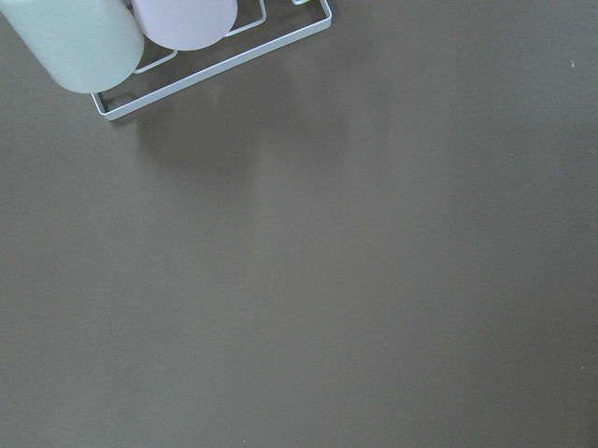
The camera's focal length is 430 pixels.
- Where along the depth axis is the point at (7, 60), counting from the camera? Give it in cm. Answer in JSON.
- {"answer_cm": 40}
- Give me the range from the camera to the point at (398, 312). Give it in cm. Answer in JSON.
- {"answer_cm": 37}
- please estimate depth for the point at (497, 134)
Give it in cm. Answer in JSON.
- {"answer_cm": 39}
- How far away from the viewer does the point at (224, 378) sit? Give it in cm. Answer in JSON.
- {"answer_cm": 37}
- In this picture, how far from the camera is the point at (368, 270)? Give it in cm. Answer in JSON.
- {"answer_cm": 38}
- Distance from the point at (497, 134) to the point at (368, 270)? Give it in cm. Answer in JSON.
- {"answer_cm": 17}
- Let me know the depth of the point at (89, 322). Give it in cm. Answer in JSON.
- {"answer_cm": 38}
